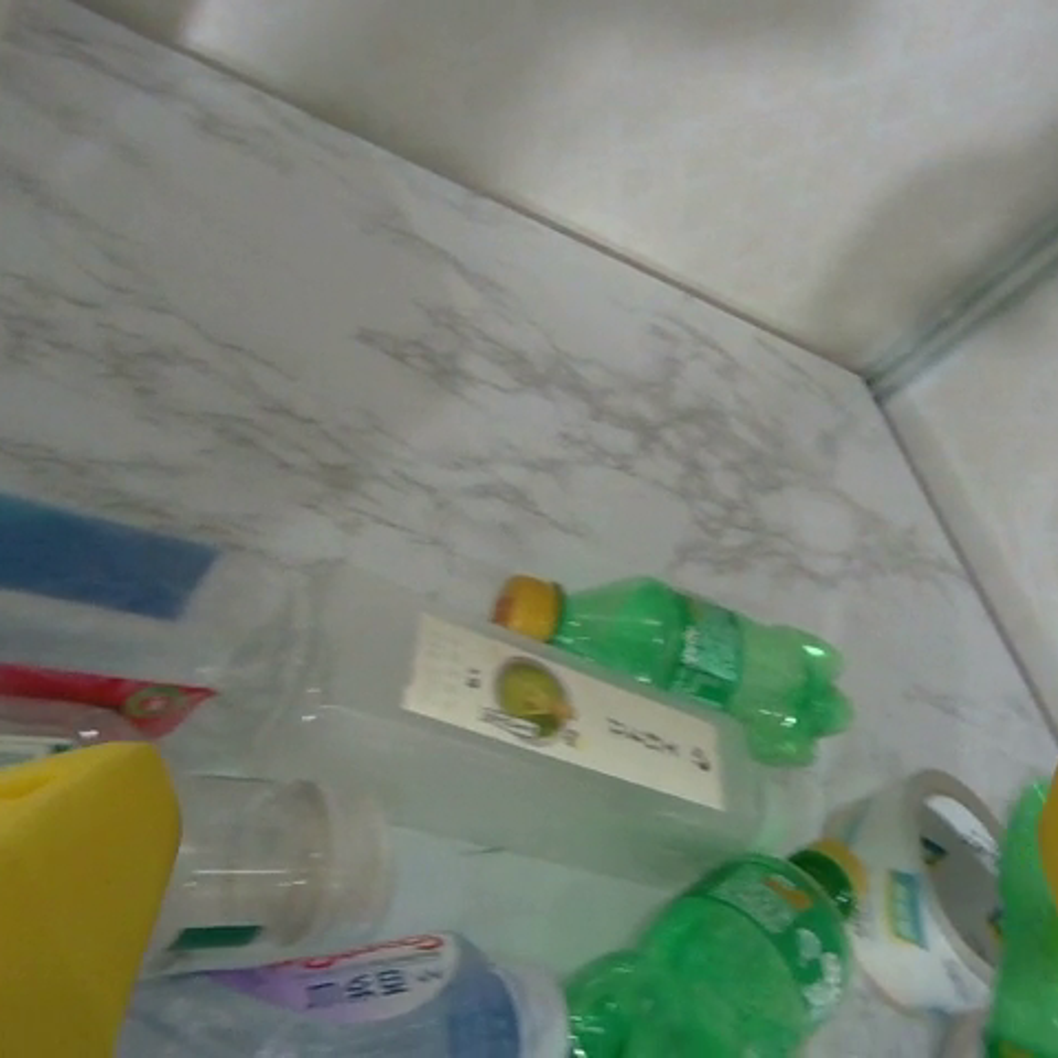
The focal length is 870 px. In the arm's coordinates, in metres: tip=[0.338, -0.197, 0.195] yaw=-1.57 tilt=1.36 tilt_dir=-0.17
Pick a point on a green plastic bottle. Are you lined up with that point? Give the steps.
Green plastic bottle: pixel (765, 673)
Spot straight below the gripper: (188, 1041)
Error right in the image ≈ 0.180 m
Error up in the image ≈ 0.165 m
Image right, in the arm's axes = (cos(yaw), sin(yaw)) = (cos(-1.57), sin(-1.57)) = (0.001, -1.000)
Image up, in the arm's axes = (-sin(yaw), cos(yaw)) = (1.000, 0.001)
Move = error right × image right + error up × image up = 0.180 × (0.001, -1.000) + 0.165 × (1.000, 0.001) = (0.165, -0.180) m
New position = tip + move = (0.338, -0.197) + (0.165, -0.180) = (0.503, -0.377) m
Distance to move = √(0.165² + (-0.180)²) = 0.244 m
Lined up (within 0.02 m)? 0.244 ≥ 0.02, so no
